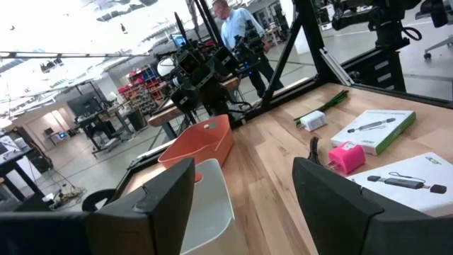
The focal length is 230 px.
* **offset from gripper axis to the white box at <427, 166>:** Right: 9.3 inches / down: 3.3 inches
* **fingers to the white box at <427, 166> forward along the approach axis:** 6.0 inches
